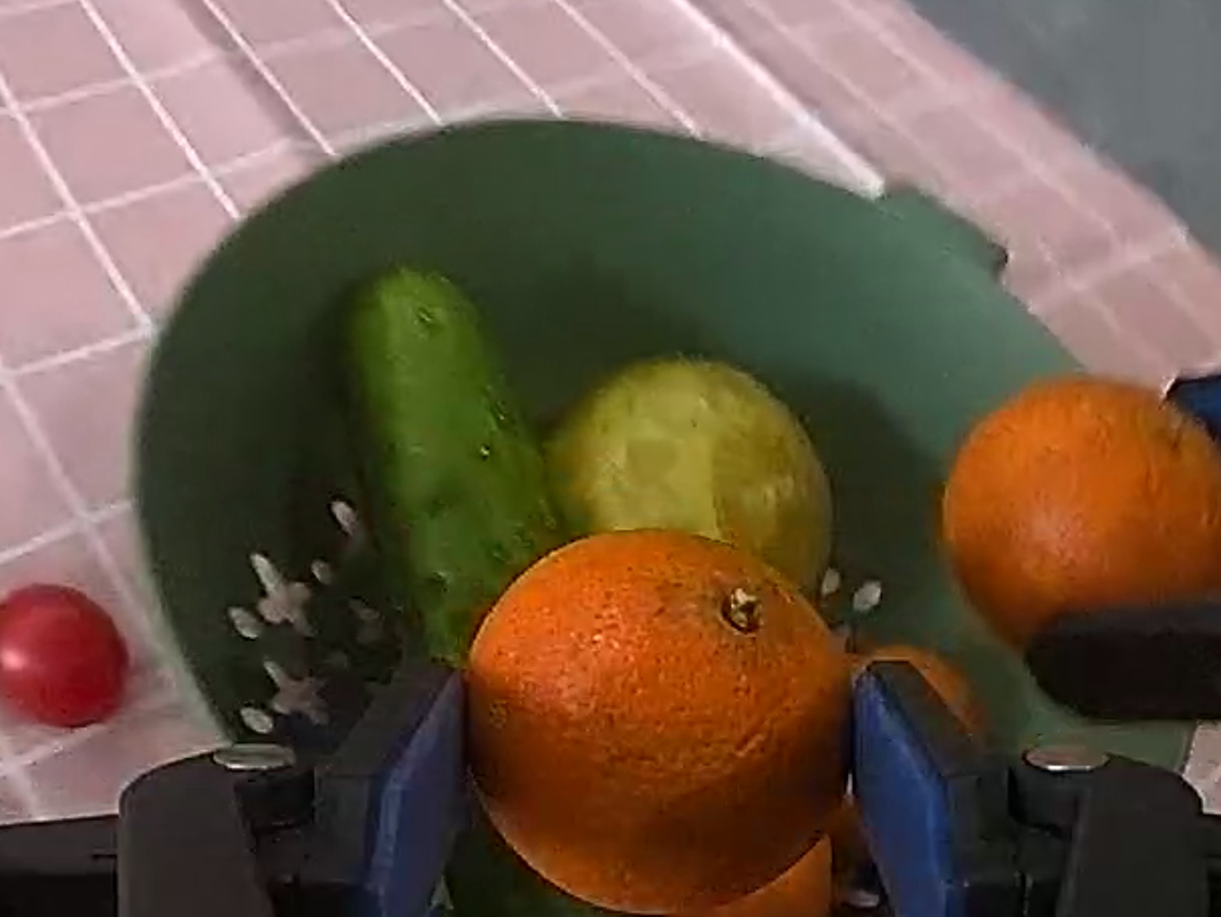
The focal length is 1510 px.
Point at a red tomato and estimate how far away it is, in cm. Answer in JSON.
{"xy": [57, 651], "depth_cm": 25.9}
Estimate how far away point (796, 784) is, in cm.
14.5
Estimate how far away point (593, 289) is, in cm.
33.3
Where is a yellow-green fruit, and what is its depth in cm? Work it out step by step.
Pixel: (684, 442)
Endpoints: (561, 424), (831, 499)
Apparent span = √((831 - 561)² + (499 - 424)²) = 280 px
Physical span ≈ 5.5 cm
Depth = focal length · physical span / apparent span = 1510 · 5.5 / 280 = 29.7 cm
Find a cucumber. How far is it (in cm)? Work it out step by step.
Pixel: (460, 488)
Endpoints: (367, 480), (538, 442)
Apparent span = √((538 - 367)² + (480 - 442)²) = 175 px
Physical span ≈ 3.2 cm
Depth = focal length · physical span / apparent span = 1510 · 3.2 / 175 = 27.6 cm
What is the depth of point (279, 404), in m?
0.288
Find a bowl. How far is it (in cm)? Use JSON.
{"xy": [593, 242], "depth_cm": 32.8}
